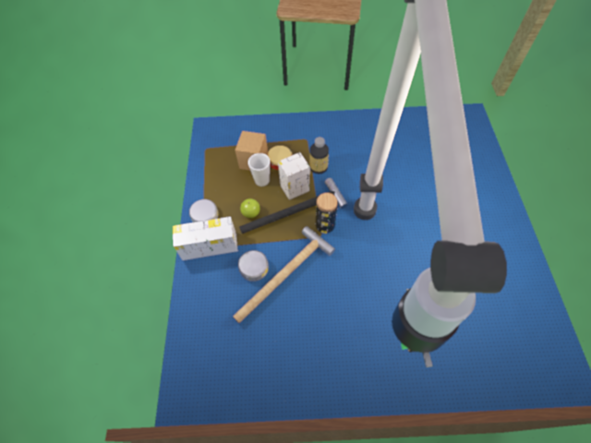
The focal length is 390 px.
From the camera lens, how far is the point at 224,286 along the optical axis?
3.662 feet

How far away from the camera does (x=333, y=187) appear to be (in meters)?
1.246

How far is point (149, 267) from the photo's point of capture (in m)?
1.837

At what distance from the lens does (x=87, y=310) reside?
68.39 inches

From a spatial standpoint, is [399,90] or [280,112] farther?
[280,112]

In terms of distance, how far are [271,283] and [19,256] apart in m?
1.497

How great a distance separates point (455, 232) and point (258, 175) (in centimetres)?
88.7

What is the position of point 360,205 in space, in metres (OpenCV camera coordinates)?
(0.198, -0.049, 1.187)

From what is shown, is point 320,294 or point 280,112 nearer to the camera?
point 320,294

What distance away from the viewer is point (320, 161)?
125.4 cm

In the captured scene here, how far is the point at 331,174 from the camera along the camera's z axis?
51.51 inches

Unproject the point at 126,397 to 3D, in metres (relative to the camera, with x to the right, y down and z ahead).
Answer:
(-0.673, 0.698, 1.550)

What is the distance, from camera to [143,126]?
2301mm

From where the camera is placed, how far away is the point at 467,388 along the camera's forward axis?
0.963 m

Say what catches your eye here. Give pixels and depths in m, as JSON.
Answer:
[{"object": "box", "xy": [205, 238], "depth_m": 1.089}, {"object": "bottle", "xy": [319, 156], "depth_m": 1.231}, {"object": "cup", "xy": [259, 163], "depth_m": 1.267}, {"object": "hammer", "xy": [295, 209], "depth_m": 1.212}]

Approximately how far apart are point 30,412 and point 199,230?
1.142 m

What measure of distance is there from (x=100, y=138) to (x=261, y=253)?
163.6 cm

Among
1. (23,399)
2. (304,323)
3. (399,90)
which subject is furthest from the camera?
(23,399)
